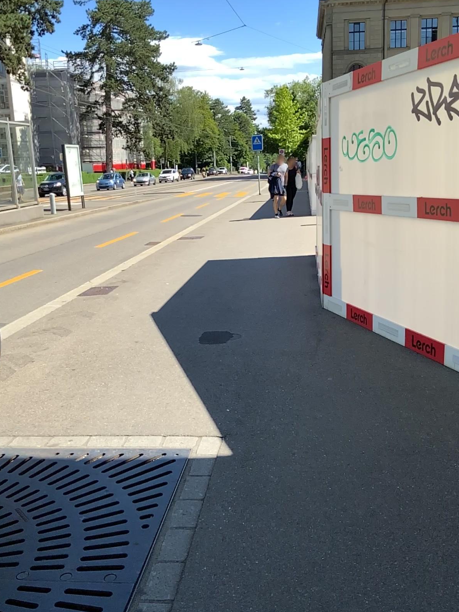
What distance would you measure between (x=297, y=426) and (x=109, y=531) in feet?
4.07

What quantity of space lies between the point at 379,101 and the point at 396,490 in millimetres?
3088

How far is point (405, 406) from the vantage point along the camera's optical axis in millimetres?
3567

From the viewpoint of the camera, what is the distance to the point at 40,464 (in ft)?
10.4

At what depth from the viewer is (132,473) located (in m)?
3.04

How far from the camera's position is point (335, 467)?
9.58 feet

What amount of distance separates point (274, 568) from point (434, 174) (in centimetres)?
289

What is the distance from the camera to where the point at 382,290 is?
499 centimetres

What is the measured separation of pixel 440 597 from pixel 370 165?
358 cm

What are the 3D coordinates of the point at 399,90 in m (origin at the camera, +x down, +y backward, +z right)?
(-1.55, -4.39, 1.22)

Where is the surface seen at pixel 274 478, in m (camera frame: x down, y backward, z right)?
(0.79, -2.86, 0.21)

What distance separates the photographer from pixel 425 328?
14.7ft

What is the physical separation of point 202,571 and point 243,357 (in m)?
2.54

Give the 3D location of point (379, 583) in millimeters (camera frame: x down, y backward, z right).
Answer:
(936, -2111, 507)

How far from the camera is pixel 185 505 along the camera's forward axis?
107 inches

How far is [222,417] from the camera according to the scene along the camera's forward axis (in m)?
3.61

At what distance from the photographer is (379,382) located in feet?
13.1
